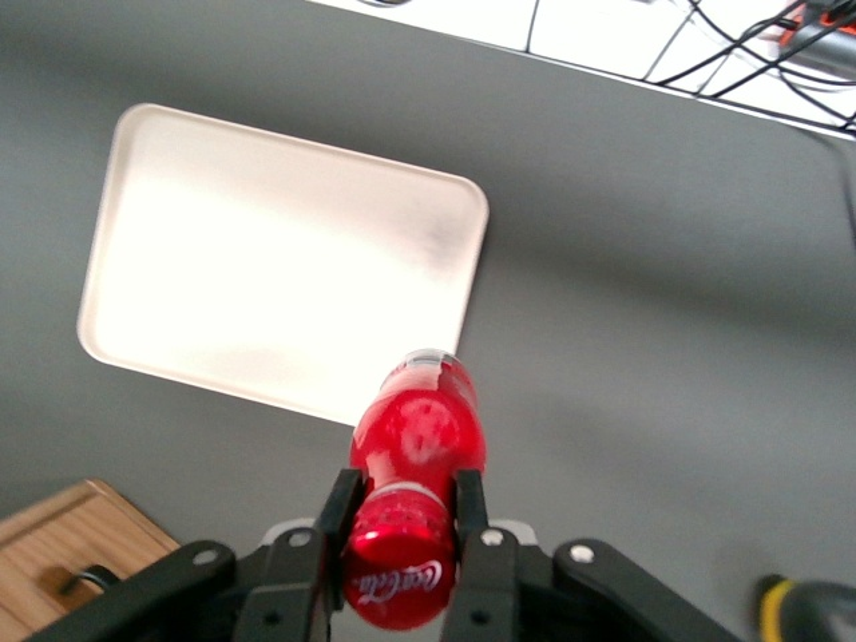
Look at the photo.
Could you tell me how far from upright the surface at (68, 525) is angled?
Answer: 11°
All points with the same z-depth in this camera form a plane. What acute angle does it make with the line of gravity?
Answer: 86°
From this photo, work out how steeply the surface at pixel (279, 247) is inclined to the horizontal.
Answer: 0°
